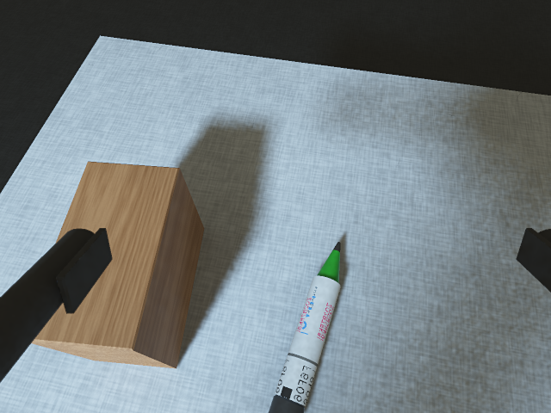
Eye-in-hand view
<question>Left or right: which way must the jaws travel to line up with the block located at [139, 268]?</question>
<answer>left</answer>
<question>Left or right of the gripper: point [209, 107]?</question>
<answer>left</answer>
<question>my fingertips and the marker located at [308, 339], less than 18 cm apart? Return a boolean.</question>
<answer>true</answer>
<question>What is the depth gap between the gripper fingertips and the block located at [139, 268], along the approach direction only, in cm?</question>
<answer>4.6 cm</answer>
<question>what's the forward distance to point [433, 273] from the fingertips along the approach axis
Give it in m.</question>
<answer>0.101 m</answer>
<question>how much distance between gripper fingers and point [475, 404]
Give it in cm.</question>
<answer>15.7 cm</answer>
